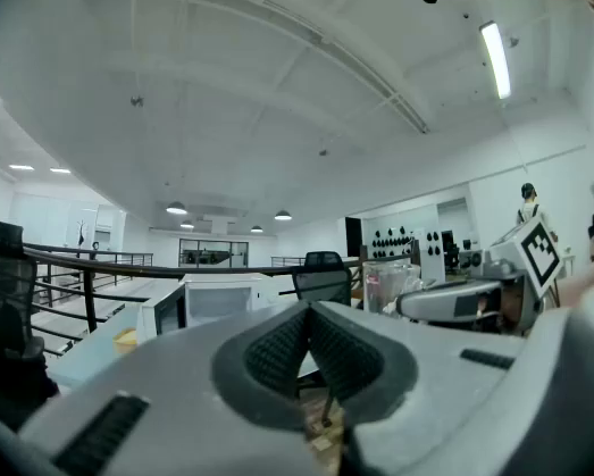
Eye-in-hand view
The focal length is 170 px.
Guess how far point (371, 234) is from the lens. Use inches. Close to 229.2 inches.
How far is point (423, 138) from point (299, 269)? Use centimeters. Close to 373.8 centimeters.
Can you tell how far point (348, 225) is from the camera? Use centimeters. Estimated at 549.9 centimeters.
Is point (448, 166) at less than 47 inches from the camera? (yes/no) no
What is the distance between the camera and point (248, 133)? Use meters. It's about 3.172 meters away.
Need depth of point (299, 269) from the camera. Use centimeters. 139.8 centimeters, roughly.
